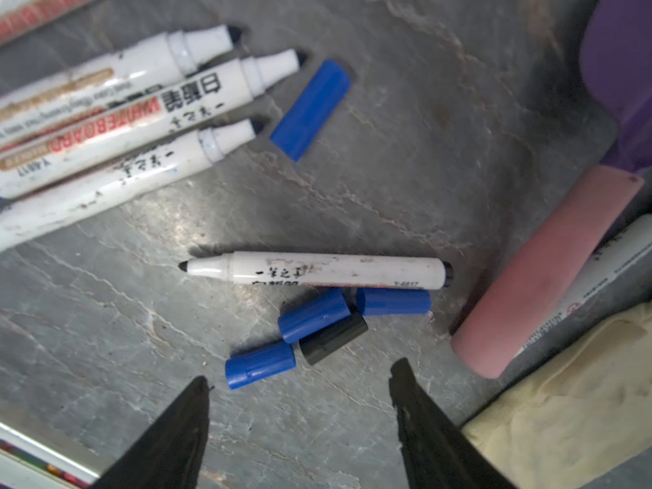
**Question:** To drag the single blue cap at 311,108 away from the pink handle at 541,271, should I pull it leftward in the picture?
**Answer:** yes

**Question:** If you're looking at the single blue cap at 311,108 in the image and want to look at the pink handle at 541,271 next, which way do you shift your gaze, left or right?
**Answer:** right

